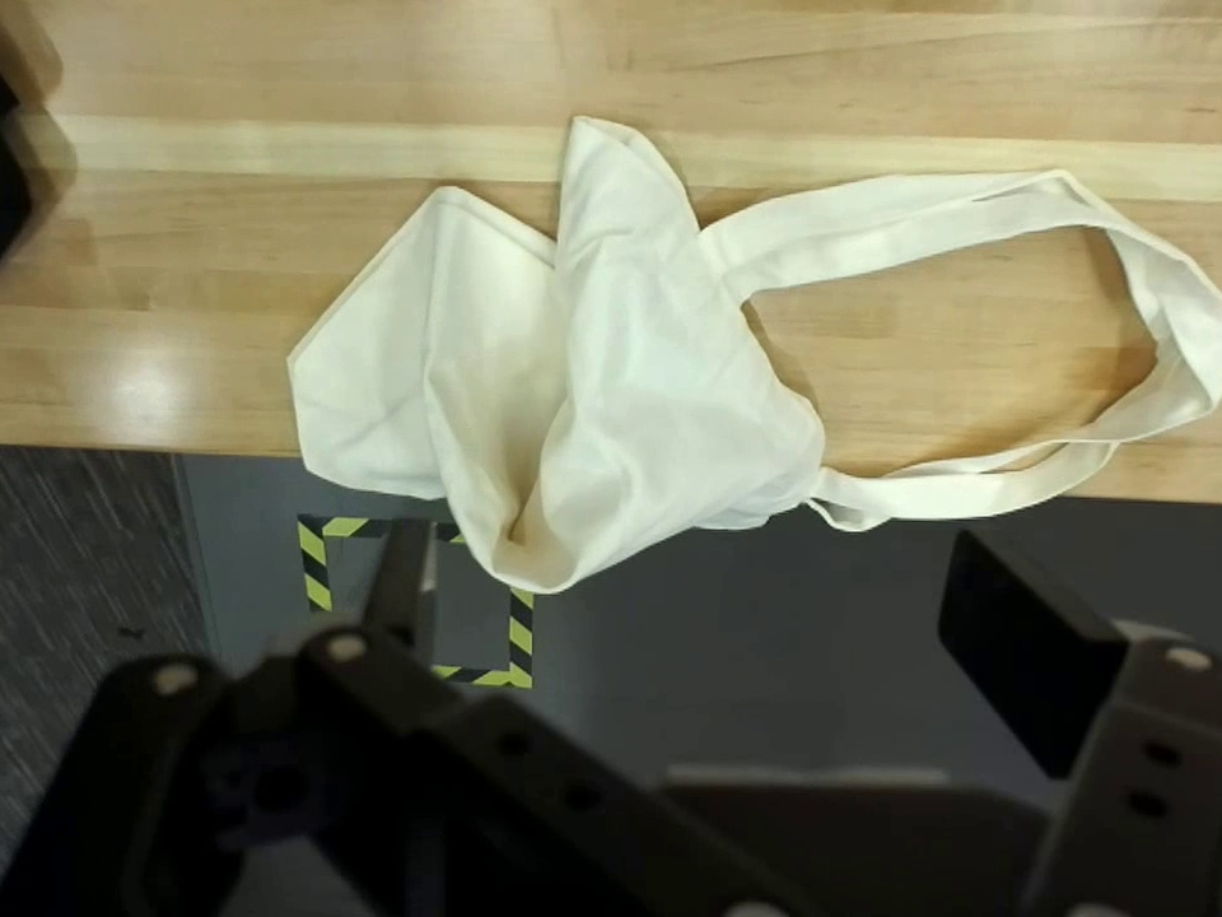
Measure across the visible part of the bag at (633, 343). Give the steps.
Actual size ≈ 44.0 cm
Endpoints: (294, 403), (1176, 248)
Apparent size = sqrt((1176 - 294)^2 + (403 - 248)^2) = 896 px
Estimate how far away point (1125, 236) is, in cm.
43.0
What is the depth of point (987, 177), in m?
0.443
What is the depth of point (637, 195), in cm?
43.6
